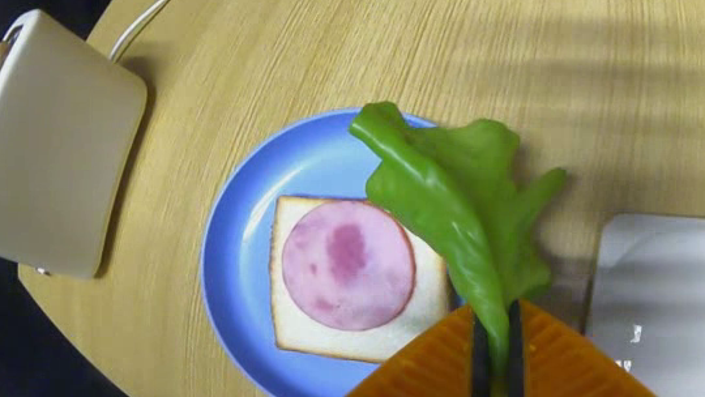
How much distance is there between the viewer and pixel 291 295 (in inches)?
9.78

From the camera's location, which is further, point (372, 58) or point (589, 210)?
point (372, 58)

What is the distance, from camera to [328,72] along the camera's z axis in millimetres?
303

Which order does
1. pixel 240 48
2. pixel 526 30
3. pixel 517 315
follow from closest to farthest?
pixel 517 315 → pixel 526 30 → pixel 240 48

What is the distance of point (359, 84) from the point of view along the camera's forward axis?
0.288 m

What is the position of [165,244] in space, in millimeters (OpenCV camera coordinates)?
(-162, 49, 337)

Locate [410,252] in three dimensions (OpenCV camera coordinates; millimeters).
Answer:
(29, 33, 223)

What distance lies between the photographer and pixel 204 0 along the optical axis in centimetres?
40.9

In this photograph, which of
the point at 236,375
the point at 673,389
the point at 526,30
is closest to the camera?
the point at 673,389

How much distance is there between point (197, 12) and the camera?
40.6 centimetres

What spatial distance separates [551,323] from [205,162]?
0.290 m

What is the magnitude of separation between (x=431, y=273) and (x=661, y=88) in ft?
0.605

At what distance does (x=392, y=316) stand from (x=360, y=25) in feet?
0.770

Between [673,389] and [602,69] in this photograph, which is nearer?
[673,389]

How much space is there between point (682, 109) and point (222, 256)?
1.009 ft

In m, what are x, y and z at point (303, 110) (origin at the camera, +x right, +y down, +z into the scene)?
(-0.037, -0.070, 0.304)

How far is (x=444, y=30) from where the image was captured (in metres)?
0.270

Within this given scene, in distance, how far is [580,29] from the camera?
227 mm

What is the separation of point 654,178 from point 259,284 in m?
0.252

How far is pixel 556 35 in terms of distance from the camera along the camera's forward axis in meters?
0.233

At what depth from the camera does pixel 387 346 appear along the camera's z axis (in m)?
0.221

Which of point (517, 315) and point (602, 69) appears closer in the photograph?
point (517, 315)

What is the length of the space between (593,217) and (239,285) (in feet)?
0.737
